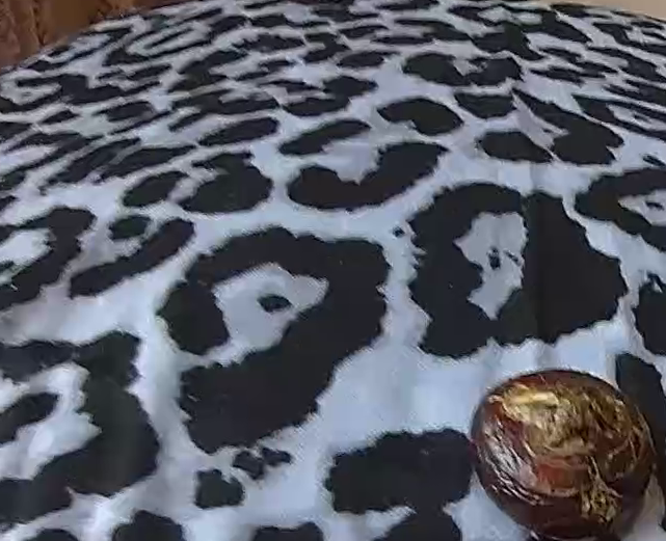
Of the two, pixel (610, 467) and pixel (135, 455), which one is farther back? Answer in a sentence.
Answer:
From the camera's viewpoint, the farther of pixel (610, 467) and pixel (135, 455) is pixel (135, 455).
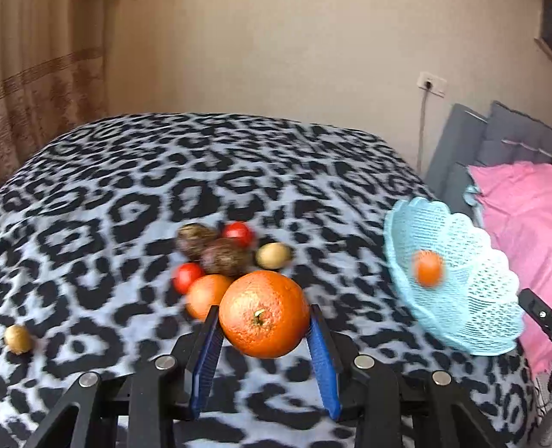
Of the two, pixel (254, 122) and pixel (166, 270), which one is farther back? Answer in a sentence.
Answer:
From the camera's viewpoint, the farther of pixel (254, 122) and pixel (166, 270) is pixel (254, 122).
